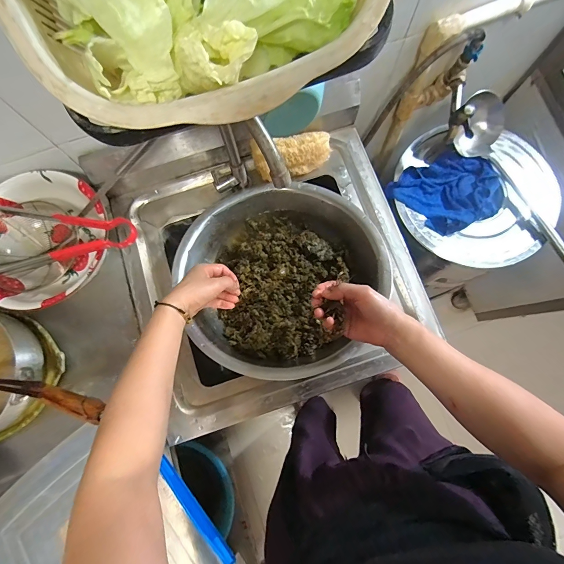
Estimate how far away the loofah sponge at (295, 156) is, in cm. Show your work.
Edges: (254, 162), (331, 150)
True size ≈ 14.5 cm
Size in pixels = √((331 - 254)² + (162 - 150)²) = 78 px
Focal length ≈ 320 px
Distance from the camera = focal length · true size / size in pixels = 320 · 14.5 / 78 = 59.5 cm
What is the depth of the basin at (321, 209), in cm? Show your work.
Edges: (170, 278), (393, 278)
True size ≈ 39.2 cm
Size in pixels = 393 - 170 = 223 px
Distance from the camera = focal length · true size / size in pixels = 320 · 39.2 / 223 = 56.3 cm
